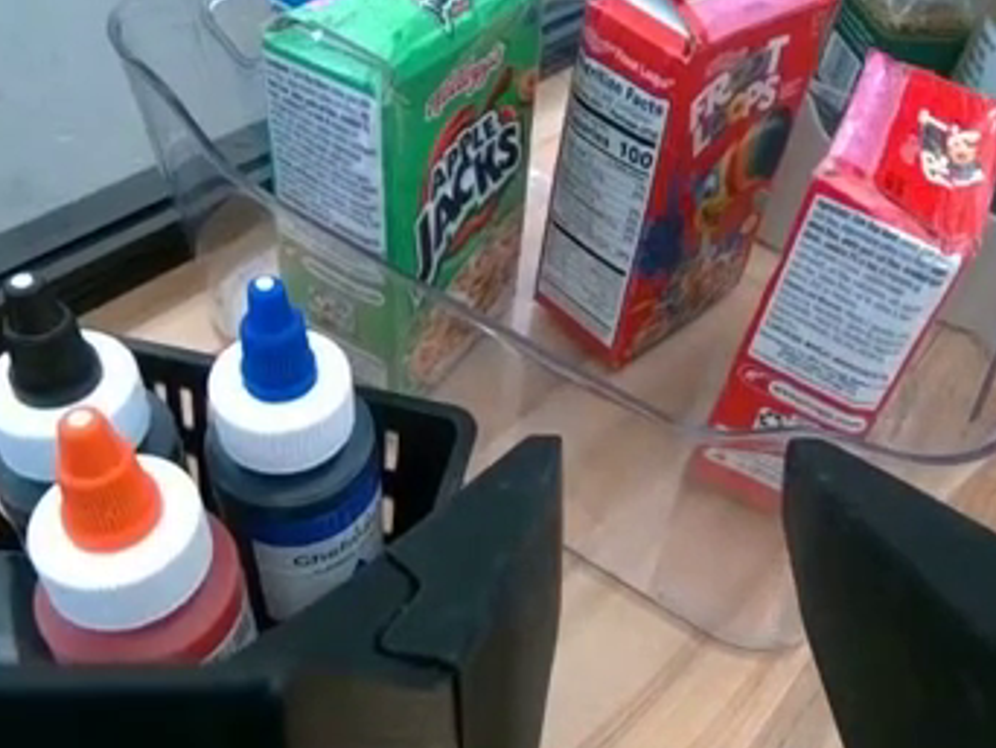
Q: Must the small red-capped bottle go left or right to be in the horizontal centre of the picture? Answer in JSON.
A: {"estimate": "right"}
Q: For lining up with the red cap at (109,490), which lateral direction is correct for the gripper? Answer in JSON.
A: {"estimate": "left"}
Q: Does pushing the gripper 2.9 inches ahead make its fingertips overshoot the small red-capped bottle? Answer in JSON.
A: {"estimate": true}
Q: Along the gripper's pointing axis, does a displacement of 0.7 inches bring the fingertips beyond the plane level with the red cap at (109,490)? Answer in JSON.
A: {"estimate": false}
